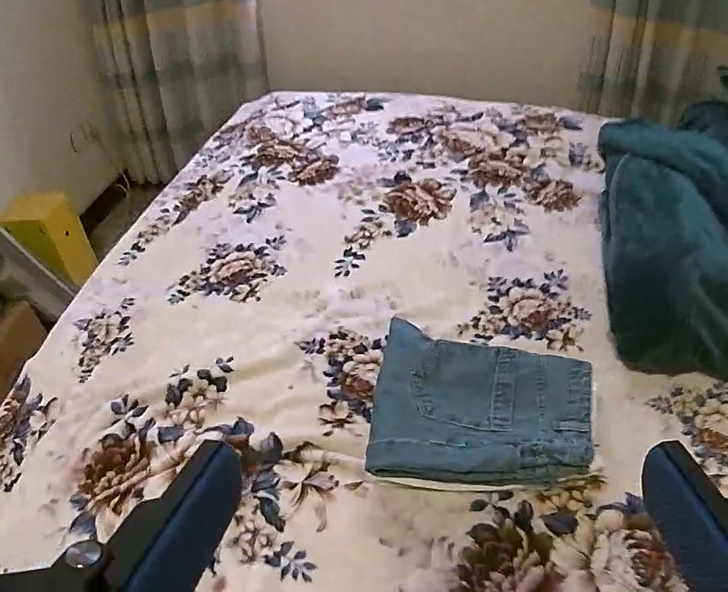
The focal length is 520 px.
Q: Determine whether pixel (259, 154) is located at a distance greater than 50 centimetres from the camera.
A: Yep.
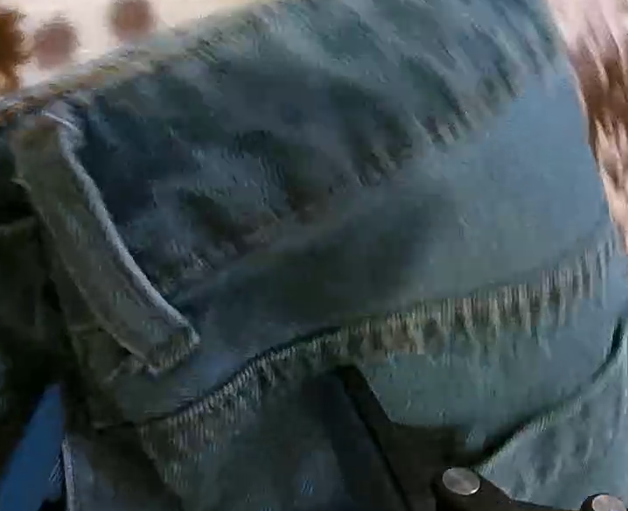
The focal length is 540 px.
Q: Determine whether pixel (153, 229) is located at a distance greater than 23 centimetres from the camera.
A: Nope.
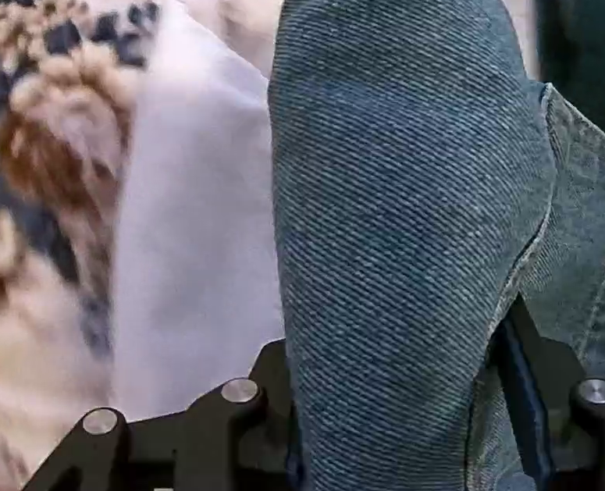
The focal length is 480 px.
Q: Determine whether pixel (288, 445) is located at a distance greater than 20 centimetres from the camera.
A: Nope.
